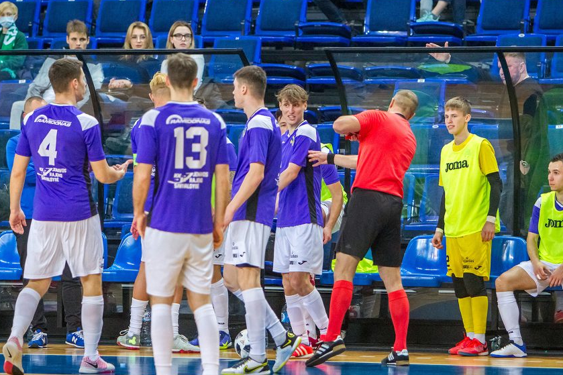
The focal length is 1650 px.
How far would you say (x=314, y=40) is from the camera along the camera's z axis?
74.2ft

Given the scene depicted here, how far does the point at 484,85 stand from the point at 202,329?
6.80 meters

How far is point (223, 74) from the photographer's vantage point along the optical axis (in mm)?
15168

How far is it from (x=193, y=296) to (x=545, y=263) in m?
6.19

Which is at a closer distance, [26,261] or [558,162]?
[26,261]

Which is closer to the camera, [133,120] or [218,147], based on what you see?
[218,147]

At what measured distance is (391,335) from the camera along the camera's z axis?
1510 cm

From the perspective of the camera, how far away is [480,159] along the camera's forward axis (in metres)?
14.5

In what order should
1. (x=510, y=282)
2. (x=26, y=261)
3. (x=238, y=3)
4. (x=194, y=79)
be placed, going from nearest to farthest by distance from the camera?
(x=194, y=79)
(x=26, y=261)
(x=510, y=282)
(x=238, y=3)

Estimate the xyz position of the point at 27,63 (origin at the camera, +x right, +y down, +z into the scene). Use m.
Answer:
(-2.42, -1.18, 15.71)

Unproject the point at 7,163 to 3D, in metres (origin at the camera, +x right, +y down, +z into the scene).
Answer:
(-2.66, -0.23, 15.97)

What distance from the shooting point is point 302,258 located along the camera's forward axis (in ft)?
42.1

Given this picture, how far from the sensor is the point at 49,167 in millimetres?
10918

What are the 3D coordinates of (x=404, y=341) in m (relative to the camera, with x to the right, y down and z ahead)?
(0.92, 1.15, 12.28)

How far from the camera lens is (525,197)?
14971 mm

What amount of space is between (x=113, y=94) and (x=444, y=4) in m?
8.41

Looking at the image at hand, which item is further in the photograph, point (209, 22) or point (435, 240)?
point (209, 22)

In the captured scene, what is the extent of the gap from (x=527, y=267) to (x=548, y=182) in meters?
0.89

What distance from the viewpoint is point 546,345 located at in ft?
48.6

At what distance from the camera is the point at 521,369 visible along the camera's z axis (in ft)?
40.0

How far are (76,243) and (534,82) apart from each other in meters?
5.47

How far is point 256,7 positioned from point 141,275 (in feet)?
40.5

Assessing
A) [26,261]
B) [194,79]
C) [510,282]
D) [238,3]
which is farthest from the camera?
[238,3]
